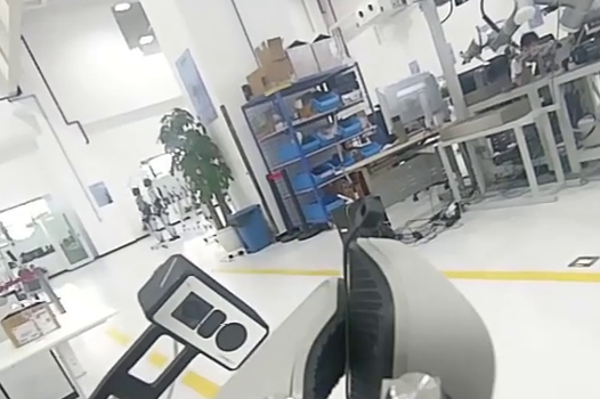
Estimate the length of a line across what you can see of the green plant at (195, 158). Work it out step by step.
Actual span ≈ 114.5 cm
Endpoints: (164, 117), (227, 201)
Span in pixels = √((227 - 164)² + (201 - 117)²) = 105 px
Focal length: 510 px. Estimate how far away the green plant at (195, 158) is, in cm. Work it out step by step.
Distance = focal length · actual span / span in pixels = 510 · 114.5 / 105 = 556.1 cm
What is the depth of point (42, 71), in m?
6.865
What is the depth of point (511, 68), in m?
4.319
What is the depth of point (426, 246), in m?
3.859
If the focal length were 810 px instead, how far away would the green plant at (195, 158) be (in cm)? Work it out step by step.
Distance = focal length · actual span / span in pixels = 810 · 114.5 / 105 = 883.3 cm
